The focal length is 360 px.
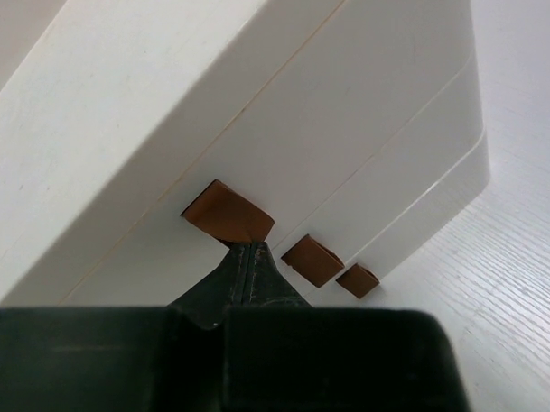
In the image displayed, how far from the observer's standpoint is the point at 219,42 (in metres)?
0.101

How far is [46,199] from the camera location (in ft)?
0.471

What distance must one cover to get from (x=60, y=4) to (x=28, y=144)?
10.8 cm

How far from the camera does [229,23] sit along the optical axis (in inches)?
3.96

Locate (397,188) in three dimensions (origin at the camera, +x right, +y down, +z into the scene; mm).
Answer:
(71, -10, 207)

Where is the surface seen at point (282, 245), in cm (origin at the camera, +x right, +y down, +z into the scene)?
(0.4, 2.1, 18.6)

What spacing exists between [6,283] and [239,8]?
121 mm

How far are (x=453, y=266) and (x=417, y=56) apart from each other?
0.188m

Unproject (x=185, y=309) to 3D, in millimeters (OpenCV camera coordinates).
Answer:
(-20, 23, 77)

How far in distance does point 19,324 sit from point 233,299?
0.055 metres

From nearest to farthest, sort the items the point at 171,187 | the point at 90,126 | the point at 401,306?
the point at 171,187 < the point at 90,126 < the point at 401,306

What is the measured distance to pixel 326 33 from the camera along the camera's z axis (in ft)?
0.370

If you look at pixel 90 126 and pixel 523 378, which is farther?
pixel 523 378

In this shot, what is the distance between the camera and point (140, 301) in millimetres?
159

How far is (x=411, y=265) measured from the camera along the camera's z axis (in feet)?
0.957

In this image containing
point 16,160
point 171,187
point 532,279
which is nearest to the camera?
point 171,187

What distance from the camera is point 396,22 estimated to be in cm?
12.5

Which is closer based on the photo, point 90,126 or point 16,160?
point 90,126

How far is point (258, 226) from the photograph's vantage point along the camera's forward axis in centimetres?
15.4

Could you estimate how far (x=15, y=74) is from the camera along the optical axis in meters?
0.230

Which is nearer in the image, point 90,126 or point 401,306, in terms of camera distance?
point 90,126

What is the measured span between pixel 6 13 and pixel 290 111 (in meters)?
0.208

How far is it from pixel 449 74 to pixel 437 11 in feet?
0.116
